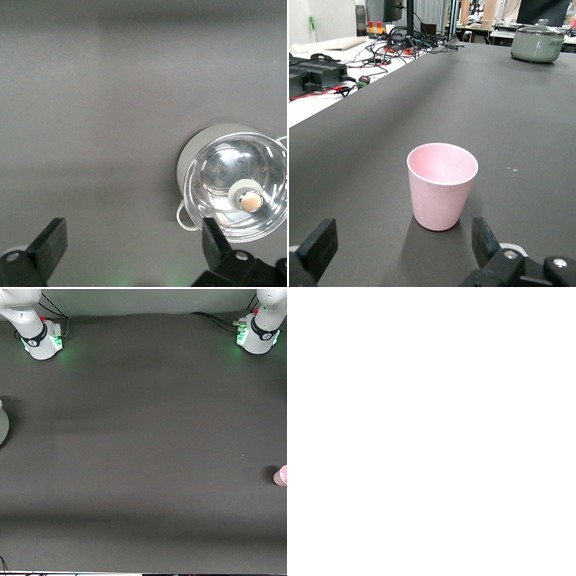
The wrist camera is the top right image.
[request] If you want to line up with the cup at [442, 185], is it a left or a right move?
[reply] right
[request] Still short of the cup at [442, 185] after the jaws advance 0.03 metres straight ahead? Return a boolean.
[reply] true
